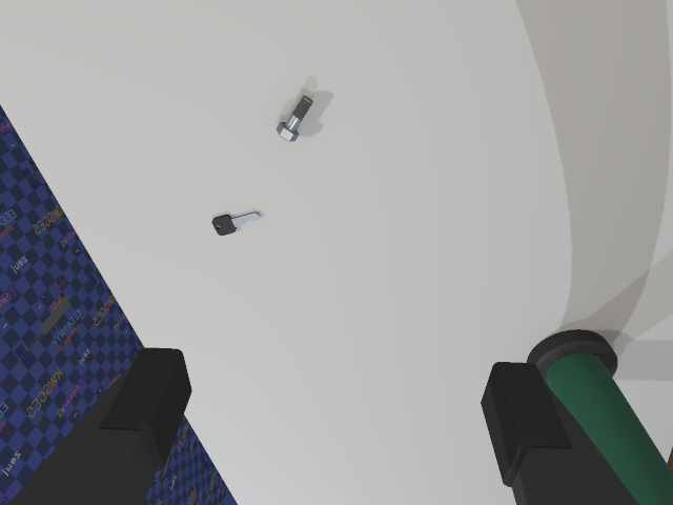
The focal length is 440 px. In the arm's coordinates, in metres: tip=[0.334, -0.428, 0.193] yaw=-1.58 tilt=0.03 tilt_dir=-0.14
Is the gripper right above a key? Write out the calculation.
Key: pixel (231, 223)
Spot straight below the gripper: (345, 90)
Offset right in the image: about -0.102 m
Offset up in the image: about -0.121 m
Image right, in the arm's axes = (cos(yaw), sin(yaw)) = (cos(-1.58), sin(-1.58)) = (-0.009, -1.000)
Image up, in the arm's axes = (-sin(yaw), cos(yaw)) = (1.000, -0.009)
Move = offset right * image right + offset up * image up = -0.102 * (-0.009, -1.000) + (-0.121) * (1.000, -0.009) = (-0.120, 0.103) m
Target = tip + move = (0.334, -0.428) + (-0.120, 0.103) = (0.214, -0.325) m
Length of the move = sqrt((-0.120)^2 + 0.103^2) = 0.158 m
Lined up (within 0.02 m)? 0.158 >= 0.02, so no
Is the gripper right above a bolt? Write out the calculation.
Bolt: pixel (294, 120)
Spot straight below the gripper: (345, 90)
Offset right in the image: about -0.040 m
Offset up in the image: about -0.020 m
Image right, in the arm's axes = (cos(yaw), sin(yaw)) = (cos(-1.58), sin(-1.58)) = (-0.009, -1.000)
Image up, in the arm's axes = (-sin(yaw), cos(yaw)) = (1.000, -0.009)
Move = offset right * image right + offset up * image up = -0.040 * (-0.009, -1.000) + (-0.020) * (1.000, -0.009) = (-0.020, 0.040) m
Target = tip + move = (0.334, -0.428) + (-0.020, 0.040) = (0.314, -0.388) m
Length of the move = sqrt((-0.020)^2 + 0.040^2) = 0.045 m
Lined up (within 0.02 m)? 0.045 >= 0.02, so no
